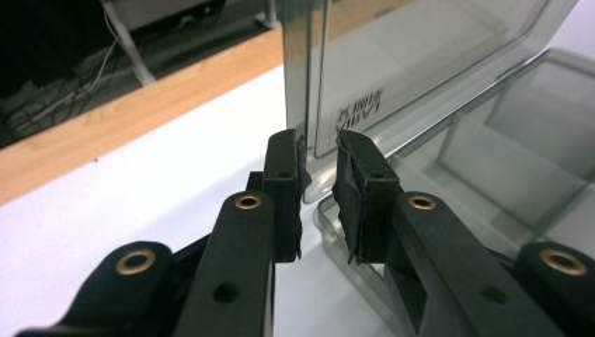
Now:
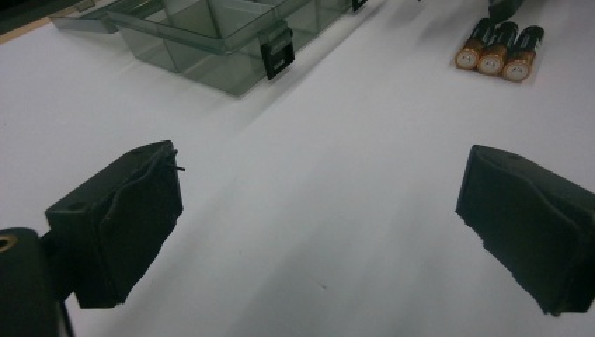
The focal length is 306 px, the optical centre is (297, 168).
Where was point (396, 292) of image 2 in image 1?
out of view
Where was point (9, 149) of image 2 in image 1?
out of view
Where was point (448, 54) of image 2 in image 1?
out of view
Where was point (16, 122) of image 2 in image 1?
out of view
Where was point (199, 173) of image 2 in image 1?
out of view
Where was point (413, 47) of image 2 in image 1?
out of view
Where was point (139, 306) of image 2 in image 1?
out of view
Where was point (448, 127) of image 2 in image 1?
out of view
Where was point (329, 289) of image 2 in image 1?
out of view
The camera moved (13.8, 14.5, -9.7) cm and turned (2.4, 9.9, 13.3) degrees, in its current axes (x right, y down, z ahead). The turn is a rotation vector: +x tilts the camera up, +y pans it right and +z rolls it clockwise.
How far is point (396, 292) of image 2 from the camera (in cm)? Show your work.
Match in image 1: out of view, so can't triangulate
Depth ~ 11.4 cm
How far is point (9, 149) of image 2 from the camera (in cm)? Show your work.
Match in image 1: out of view, so can't triangulate
Depth ~ 19.6 cm
